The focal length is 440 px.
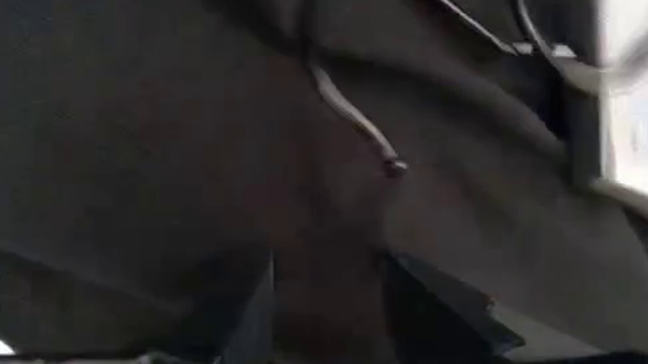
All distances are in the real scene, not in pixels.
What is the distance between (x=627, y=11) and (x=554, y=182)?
0.182ft

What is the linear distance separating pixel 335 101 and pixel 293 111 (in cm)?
1.2

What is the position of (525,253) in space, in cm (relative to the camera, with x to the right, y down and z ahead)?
(5.9, 2.1, 13.0)

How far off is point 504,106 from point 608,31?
3.8 centimetres

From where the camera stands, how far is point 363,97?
0.125 m

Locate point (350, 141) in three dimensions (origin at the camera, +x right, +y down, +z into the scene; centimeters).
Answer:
(0.7, -1.1, 12.1)

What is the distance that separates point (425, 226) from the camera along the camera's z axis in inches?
4.88

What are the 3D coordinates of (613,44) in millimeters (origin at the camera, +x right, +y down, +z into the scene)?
(85, -40, 135)

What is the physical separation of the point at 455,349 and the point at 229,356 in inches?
1.40

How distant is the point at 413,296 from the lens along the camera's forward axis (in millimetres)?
85

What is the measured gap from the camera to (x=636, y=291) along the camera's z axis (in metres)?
0.135

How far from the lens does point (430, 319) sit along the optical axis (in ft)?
0.255

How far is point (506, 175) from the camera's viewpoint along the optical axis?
13.2cm

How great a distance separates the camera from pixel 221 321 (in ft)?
0.211

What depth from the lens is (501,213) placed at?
130 millimetres

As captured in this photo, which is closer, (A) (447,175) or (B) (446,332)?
(B) (446,332)

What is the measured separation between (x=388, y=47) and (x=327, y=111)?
0.027m

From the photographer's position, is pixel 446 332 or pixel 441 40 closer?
pixel 446 332

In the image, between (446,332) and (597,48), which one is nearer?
(446,332)

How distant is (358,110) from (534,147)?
0.055 m

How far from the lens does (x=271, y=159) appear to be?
4.56 inches
